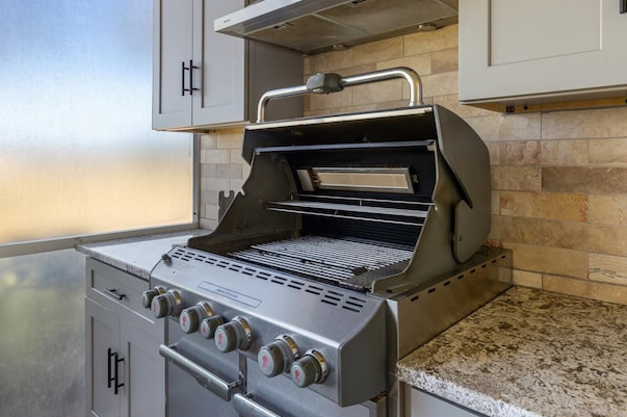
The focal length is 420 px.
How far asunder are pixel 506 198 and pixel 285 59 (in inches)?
47.0

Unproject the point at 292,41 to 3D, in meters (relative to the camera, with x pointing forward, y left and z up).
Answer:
(1.86, 0.09, 0.74)

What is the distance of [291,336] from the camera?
3.16 ft

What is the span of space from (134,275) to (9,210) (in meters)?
0.80

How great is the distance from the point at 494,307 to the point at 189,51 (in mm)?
1823

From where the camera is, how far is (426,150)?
1.27 metres

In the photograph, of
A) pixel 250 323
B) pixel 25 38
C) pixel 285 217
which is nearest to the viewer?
pixel 250 323

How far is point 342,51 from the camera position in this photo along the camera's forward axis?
76.6 inches

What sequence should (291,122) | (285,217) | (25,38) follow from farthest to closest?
1. (25,38)
2. (285,217)
3. (291,122)

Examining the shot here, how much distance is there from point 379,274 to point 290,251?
426 millimetres

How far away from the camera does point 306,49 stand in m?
1.99

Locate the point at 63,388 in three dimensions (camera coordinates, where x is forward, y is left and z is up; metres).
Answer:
(2.28, 1.33, -0.96)

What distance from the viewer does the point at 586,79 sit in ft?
3.18

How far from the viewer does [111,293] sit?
6.33ft

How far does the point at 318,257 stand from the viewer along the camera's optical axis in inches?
52.4

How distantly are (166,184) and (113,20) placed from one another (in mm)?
945

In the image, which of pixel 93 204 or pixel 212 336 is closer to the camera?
pixel 212 336

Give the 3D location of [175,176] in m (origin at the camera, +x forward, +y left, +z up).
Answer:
(2.64, 0.86, 0.20)

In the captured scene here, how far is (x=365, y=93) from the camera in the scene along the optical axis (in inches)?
73.4

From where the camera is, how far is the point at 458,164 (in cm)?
112

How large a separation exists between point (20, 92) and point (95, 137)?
381 mm

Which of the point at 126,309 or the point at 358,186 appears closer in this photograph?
the point at 358,186

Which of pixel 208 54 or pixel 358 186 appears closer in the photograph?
pixel 358 186
